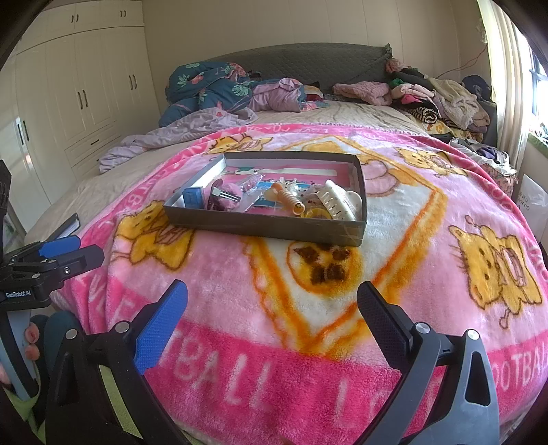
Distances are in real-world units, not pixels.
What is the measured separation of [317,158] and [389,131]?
0.50 metres

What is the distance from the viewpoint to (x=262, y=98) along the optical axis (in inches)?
47.79

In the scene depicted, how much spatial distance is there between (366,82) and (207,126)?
1.36m

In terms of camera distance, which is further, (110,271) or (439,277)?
(110,271)

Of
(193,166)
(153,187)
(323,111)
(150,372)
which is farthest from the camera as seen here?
(323,111)

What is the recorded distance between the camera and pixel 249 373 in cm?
15.5

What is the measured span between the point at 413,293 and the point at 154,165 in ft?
2.69

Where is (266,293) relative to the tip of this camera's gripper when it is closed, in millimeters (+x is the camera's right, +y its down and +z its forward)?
(-7, 37, 90)

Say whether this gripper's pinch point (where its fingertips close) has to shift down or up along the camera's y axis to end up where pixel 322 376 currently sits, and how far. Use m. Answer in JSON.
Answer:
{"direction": "down", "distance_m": 0.095}

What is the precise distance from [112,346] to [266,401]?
0.483 ft

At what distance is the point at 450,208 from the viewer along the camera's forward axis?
0.28 metres

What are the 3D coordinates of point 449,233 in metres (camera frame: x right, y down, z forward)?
(0.268, 0.013, 0.233)

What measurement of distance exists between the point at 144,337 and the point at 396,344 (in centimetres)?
9.8

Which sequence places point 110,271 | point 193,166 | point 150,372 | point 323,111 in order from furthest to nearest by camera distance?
point 323,111 → point 193,166 → point 110,271 → point 150,372

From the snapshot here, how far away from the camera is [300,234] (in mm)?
261

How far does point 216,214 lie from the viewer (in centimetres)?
27.8

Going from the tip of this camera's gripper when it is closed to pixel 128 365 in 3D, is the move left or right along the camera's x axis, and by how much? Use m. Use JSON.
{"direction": "left", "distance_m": 0.048}

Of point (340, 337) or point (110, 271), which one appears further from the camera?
point (110, 271)

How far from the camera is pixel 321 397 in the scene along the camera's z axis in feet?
0.42

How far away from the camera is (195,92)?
1162 mm

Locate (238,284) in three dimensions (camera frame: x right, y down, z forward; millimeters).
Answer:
(-38, 67, 228)

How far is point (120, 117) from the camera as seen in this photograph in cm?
178.3

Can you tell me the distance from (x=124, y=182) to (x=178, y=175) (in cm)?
30.6

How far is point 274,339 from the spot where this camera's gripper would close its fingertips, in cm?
8.8

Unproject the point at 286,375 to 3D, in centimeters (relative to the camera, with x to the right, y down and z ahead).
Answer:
(1.2, 13.2, 15.0)

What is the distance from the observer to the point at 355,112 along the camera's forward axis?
1.06m

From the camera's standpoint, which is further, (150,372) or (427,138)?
(427,138)
